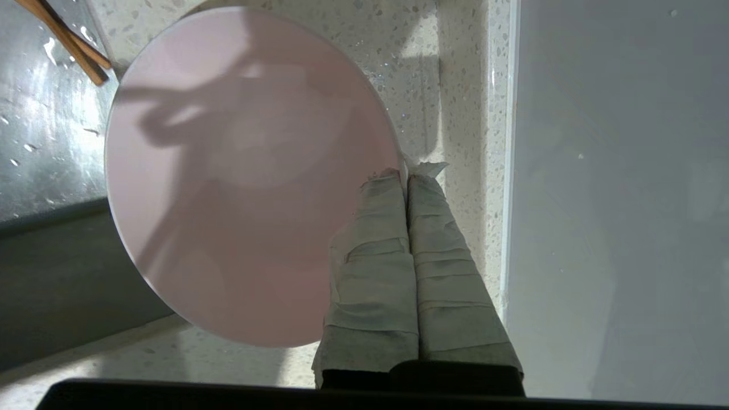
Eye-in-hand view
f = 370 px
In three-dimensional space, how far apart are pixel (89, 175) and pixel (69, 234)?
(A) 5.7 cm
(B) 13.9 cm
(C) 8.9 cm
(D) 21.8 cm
A
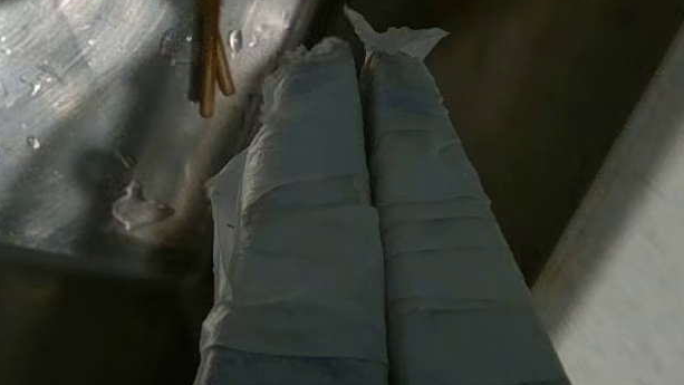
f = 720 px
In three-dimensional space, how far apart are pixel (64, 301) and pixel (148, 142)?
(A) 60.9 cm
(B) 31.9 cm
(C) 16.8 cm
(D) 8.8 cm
D
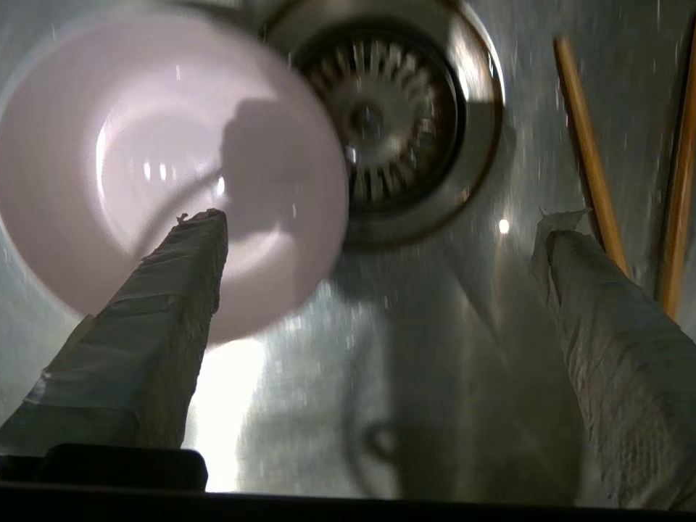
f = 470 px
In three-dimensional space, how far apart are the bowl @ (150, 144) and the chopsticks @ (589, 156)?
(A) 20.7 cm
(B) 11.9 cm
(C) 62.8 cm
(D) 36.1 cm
A
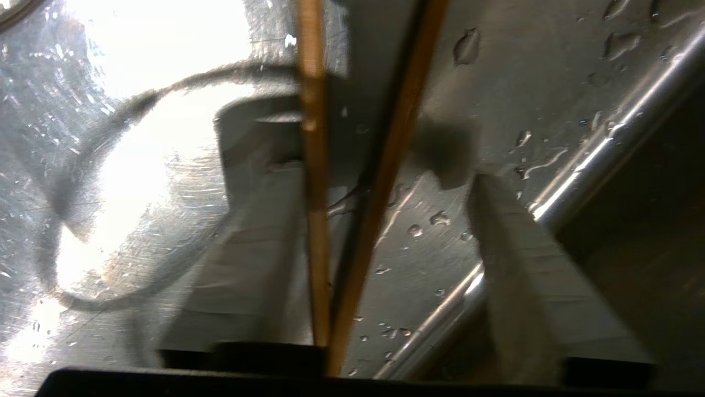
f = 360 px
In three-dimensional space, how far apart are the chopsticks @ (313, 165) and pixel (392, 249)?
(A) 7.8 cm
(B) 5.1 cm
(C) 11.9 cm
B
